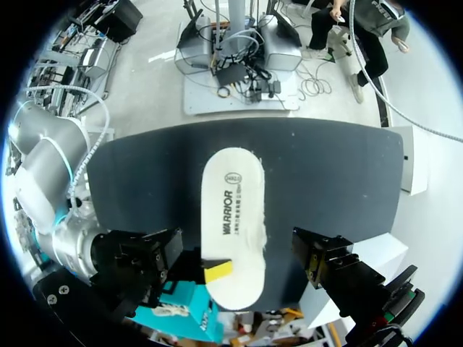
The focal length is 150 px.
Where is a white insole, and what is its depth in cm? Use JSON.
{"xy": [234, 235], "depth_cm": 16.5}
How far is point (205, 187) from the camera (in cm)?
15.6
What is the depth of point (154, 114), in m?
1.036
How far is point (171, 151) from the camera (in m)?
0.339
